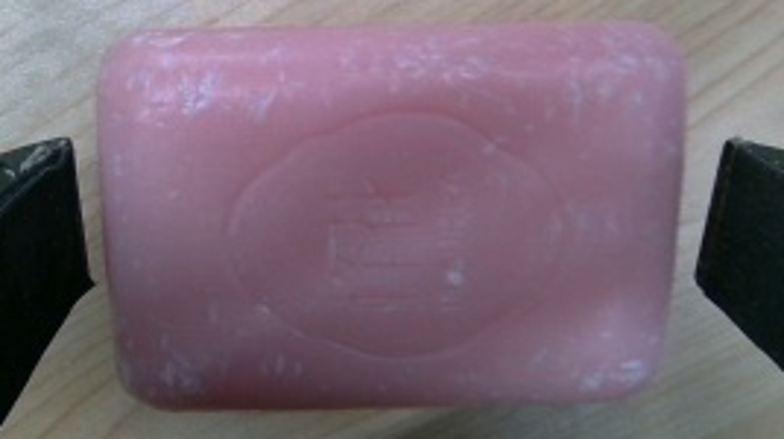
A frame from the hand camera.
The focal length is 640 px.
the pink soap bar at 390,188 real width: 4.5 cm
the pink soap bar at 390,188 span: 6.6 cm
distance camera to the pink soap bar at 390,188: 7.2 cm
